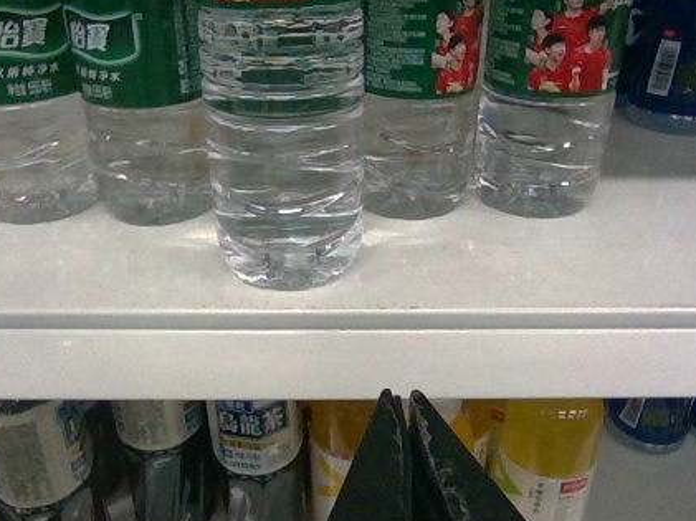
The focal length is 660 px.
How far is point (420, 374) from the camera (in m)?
0.264
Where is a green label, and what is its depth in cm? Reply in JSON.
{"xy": [420, 15], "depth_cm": 28.2}
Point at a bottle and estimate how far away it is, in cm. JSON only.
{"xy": [281, 53], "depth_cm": 22.5}
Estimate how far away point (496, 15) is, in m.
0.304
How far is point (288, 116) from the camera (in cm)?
23.9
